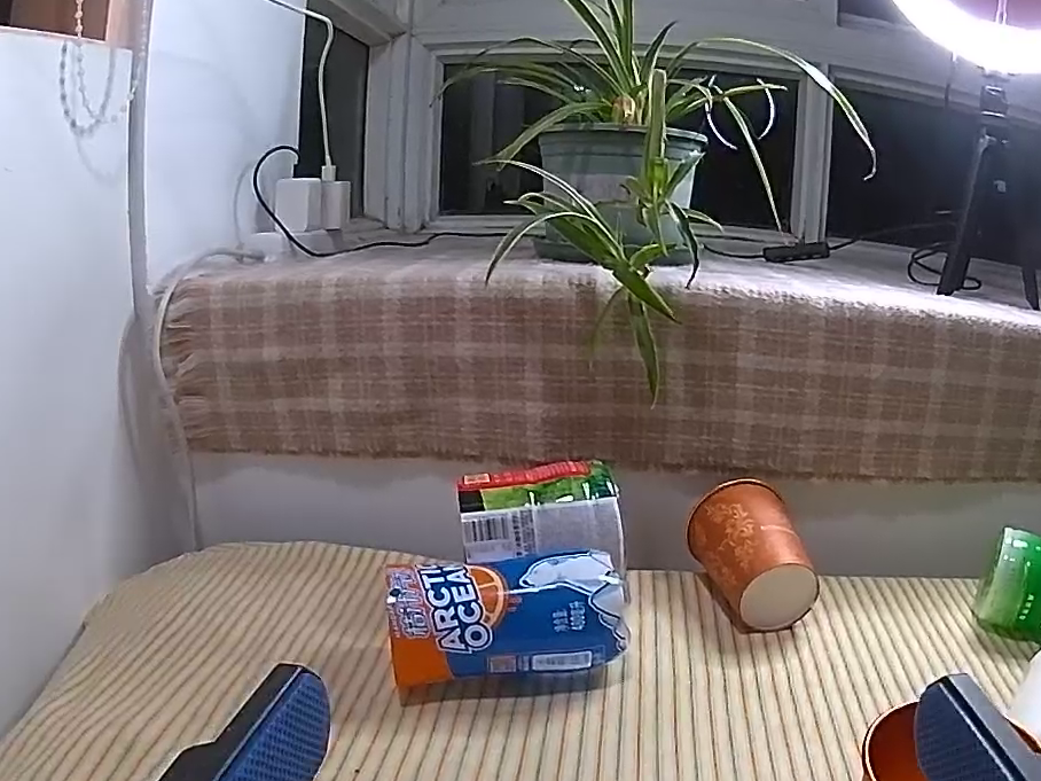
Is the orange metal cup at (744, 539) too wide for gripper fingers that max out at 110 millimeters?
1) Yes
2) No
2
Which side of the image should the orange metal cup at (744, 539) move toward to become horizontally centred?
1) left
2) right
1
